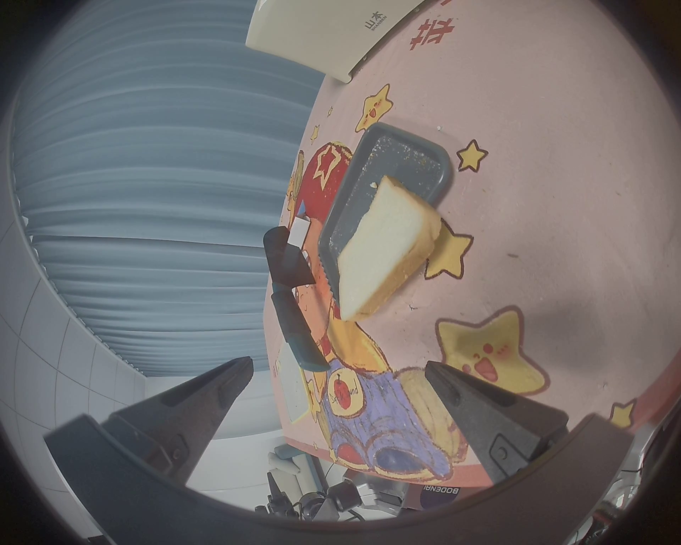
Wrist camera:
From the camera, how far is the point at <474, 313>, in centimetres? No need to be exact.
Approximately 8 cm
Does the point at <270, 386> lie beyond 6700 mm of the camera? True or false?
False
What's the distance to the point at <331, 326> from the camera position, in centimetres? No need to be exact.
Approximately 22 cm
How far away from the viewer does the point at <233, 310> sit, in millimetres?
Approximately 1548 mm
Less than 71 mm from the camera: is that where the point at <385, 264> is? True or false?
False
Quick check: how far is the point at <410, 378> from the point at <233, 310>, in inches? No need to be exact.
Approximately 71 in
